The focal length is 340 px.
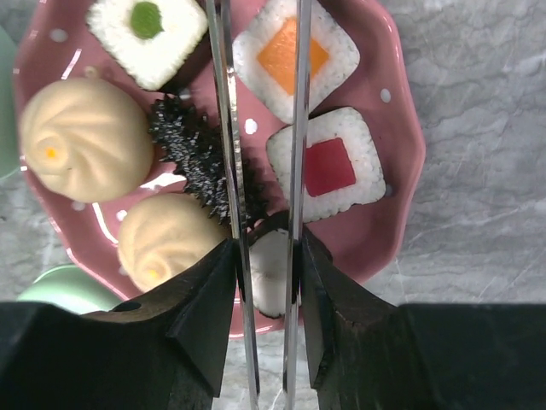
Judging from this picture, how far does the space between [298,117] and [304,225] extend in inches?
2.40

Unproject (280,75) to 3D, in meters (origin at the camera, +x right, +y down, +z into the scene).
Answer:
(0.000, -0.049, 0.130)

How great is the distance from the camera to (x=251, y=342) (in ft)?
0.538

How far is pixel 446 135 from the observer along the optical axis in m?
0.157

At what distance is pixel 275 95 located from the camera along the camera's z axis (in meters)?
0.133

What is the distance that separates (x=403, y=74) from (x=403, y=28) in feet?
0.102

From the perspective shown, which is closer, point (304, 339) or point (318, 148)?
point (318, 148)

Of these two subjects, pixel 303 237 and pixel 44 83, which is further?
pixel 44 83

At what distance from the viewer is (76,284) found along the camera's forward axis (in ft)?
0.671

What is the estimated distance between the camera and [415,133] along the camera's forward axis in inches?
5.35

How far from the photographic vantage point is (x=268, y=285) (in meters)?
0.161

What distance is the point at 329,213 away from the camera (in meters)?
0.143

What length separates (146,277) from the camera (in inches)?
6.22

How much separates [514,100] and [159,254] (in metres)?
0.174

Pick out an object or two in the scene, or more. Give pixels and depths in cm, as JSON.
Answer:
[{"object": "plate", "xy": [401, 162], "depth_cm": 14.5}]

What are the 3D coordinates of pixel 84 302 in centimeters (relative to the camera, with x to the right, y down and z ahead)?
(-11.8, 6.0, 20.1)

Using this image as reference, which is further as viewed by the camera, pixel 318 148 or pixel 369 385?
pixel 318 148

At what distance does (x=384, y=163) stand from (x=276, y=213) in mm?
56
